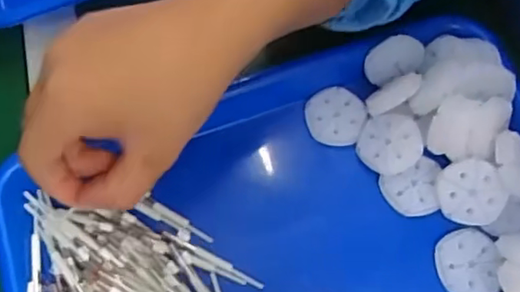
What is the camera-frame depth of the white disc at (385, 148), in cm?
36.5
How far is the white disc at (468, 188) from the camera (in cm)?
34.4
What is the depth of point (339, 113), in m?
0.38
